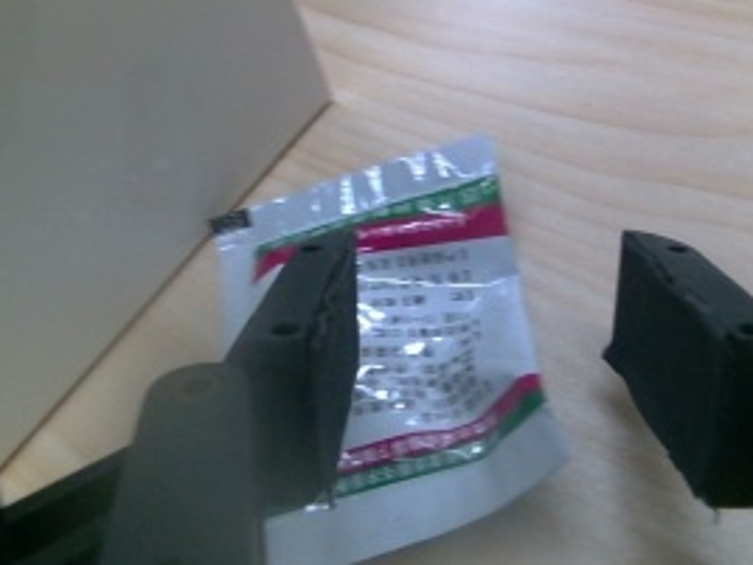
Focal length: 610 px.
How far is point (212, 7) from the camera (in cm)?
13.0
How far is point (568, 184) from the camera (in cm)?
15.0
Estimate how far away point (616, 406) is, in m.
0.120
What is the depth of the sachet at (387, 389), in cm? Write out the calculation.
True size ~ 8.2 cm
Endpoints: (338, 181), (424, 540)
Apparent size = sqrt((424 - 338)**2 + (540 - 181)**2) = 369 px
Depth = focal length * true size / apparent size = 610 * 8.2 / 369 = 13.6 cm
